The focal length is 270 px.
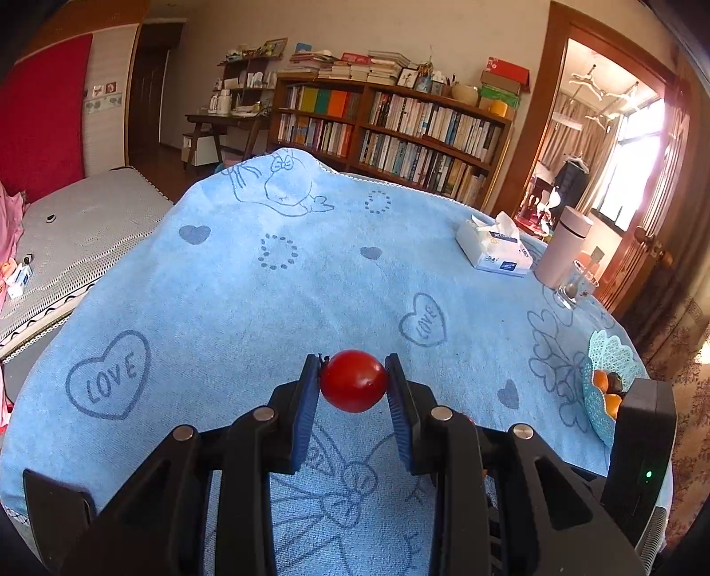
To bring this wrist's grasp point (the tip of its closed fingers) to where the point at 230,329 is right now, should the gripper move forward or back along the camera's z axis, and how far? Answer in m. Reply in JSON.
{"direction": "forward", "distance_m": 0.088}

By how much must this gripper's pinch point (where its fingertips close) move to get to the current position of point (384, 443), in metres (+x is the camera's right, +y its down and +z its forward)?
(0.025, 0.079, 0.052)

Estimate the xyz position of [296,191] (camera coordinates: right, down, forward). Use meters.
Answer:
(-0.090, -0.163, 0.415)

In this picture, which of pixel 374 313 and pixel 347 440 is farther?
pixel 374 313

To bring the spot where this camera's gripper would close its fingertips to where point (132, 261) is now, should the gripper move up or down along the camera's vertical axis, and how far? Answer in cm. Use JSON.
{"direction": "up", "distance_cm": 6.5}

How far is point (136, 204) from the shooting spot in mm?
1031

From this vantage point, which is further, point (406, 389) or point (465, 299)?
point (465, 299)

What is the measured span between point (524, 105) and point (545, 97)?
0.144m

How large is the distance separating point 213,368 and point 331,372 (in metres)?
0.128

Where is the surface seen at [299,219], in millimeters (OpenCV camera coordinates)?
(-79, -109, 391)

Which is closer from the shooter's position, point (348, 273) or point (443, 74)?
point (348, 273)

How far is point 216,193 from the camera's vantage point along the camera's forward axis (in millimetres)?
310

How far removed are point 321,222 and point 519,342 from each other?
329 millimetres

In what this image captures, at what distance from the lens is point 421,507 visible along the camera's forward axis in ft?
0.468

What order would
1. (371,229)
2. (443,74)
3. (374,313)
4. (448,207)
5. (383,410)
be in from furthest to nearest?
(443,74) > (448,207) > (371,229) > (374,313) > (383,410)

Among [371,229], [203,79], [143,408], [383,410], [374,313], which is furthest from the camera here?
[203,79]

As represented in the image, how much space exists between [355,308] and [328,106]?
1778 mm

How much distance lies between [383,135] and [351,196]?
118.5 cm

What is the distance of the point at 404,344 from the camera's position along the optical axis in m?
0.260

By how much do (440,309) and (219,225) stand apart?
0.274 metres

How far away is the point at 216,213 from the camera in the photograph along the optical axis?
0.283 m

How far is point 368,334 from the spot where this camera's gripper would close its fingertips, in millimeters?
134

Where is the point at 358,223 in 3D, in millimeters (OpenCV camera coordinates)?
(10, -111, 429)

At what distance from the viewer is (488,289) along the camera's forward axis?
1.217 feet

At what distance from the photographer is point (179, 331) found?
187 mm

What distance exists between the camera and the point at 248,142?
1750 millimetres

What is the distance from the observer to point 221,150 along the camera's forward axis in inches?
99.88
